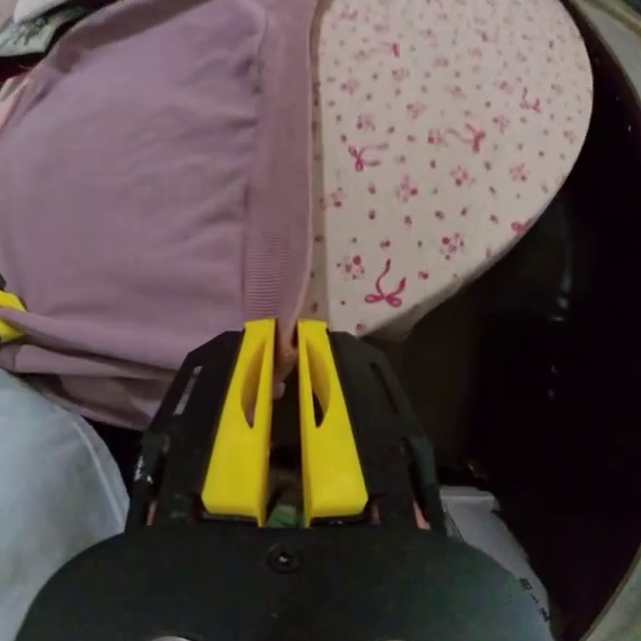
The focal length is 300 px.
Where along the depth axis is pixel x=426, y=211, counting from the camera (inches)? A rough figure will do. 8 inches.
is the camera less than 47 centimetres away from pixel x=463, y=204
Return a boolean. True
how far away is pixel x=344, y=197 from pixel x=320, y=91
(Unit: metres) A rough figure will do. 0.11 metres.
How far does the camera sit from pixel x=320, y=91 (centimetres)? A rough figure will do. 21 centimetres.
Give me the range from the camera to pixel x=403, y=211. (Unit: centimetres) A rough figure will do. 20 centimetres.
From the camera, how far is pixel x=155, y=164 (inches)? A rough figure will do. 8 inches.
